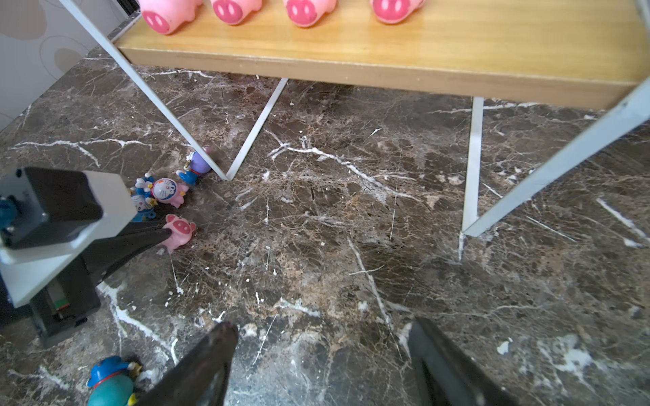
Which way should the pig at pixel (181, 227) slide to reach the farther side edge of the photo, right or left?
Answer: Right.
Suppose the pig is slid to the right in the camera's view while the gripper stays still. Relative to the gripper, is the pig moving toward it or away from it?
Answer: Toward it.
